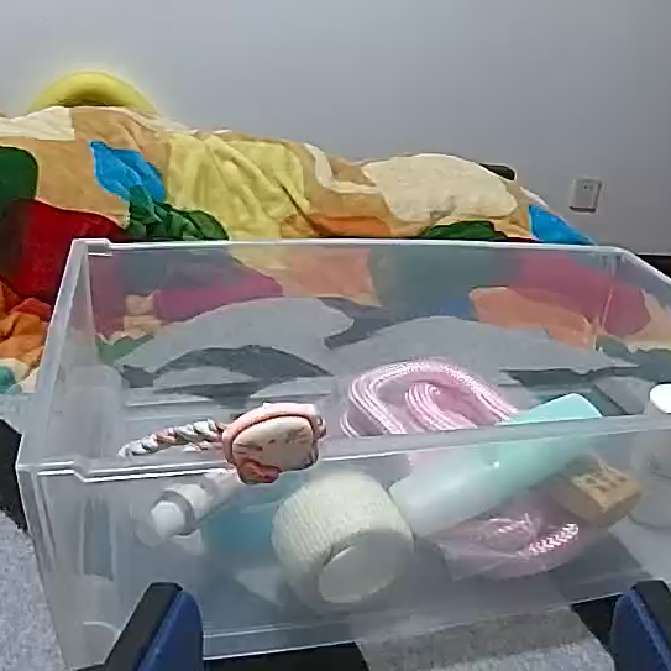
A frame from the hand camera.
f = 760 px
Suppose a straight sweep across the picture passes the small wooden block @ (597,488) and then the pink charm @ (276,445). Does it end on the right or left side? left
If this image were rotated 180 degrees, on which side of the teal tube @ (497,455) would the white tape roll @ (350,535) be, right or left? right
A person facing toward the camera: which side of the white tape roll @ (350,535) is the small wooden block @ (597,488) on for them, right or left? left
If the teal tube @ (497,455) slid into the pink charm @ (276,445), which way would the pink charm @ (276,445) get knocked from the camera's view, left or right? left
